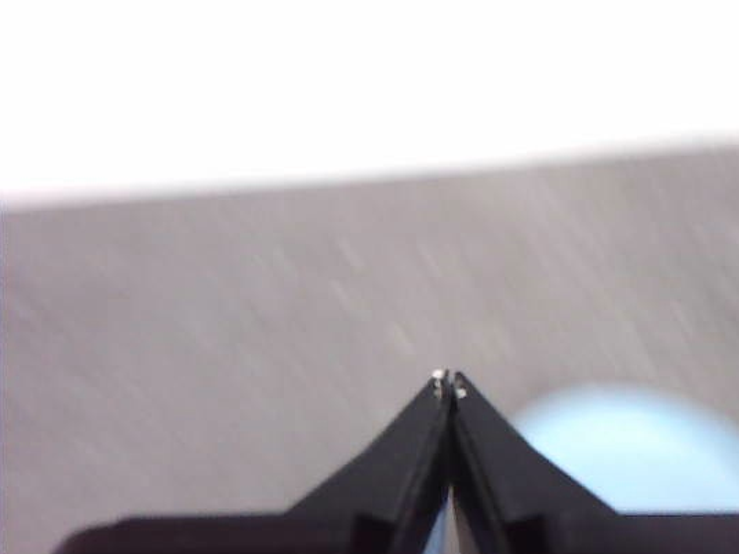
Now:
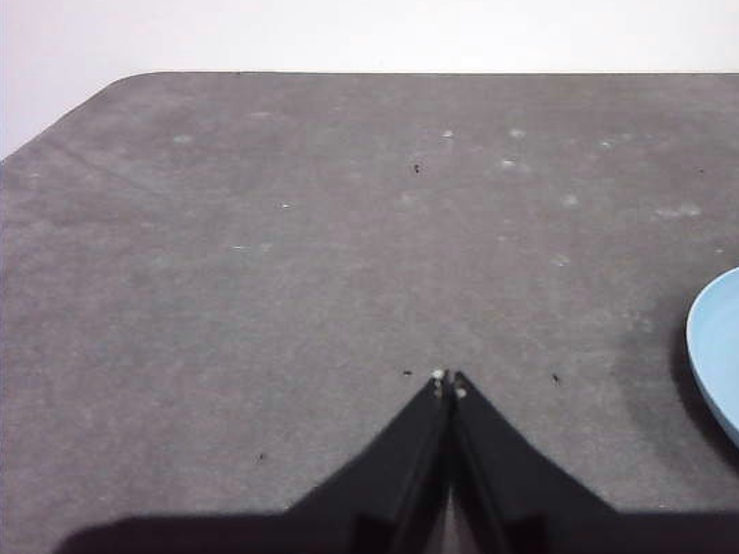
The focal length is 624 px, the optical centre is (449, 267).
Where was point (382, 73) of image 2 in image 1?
[226, 192]
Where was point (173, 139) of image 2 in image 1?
[10, 308]
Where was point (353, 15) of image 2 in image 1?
[190, 143]
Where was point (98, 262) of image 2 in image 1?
out of view
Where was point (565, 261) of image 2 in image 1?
hidden
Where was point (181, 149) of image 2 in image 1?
[19, 321]
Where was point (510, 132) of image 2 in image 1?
[351, 260]
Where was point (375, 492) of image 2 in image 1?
on the gripper
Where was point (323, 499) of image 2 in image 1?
on the gripper
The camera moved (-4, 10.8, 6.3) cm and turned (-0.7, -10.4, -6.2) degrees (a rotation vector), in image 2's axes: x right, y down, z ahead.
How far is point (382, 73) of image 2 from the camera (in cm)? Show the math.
Same point in image 1: (226, 192)
Lens distortion: small
Corrected for the turn = (226, 192) rotated by (0.7, 10.4, 6.2) degrees = (356, 171)
Disparity in y = 171 - 73 = 98 px
Pixels from centre = 171 - 267 = -96 px
Depth = (focal length * move down - pixels from centre * move ahead) / disparity = (624 * 10.8 - (-96) * 6.3) / 98 = (6739.2 - (-604.8)) / 98 = 7344 / 98 = 74.9 cm
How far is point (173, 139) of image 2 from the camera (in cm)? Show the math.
Same point in image 1: (10, 308)
Lens distortion: small
Corrected for the turn = (10, 308) rotated by (0.7, 10.4, 6.2) degrees = (160, 259)
Disparity in y = 259 - 139 = 120 px
Pixels from centre = 259 - 267 = -8 px
Depth = (focal length * move down - pixels from centre * move ahead) / disparity = (624 * 10.8 - (-8) * 6.3) / 120 = (6739.2 - (-50.4)) / 120 = 6789.6 / 120 = 56.6 cm
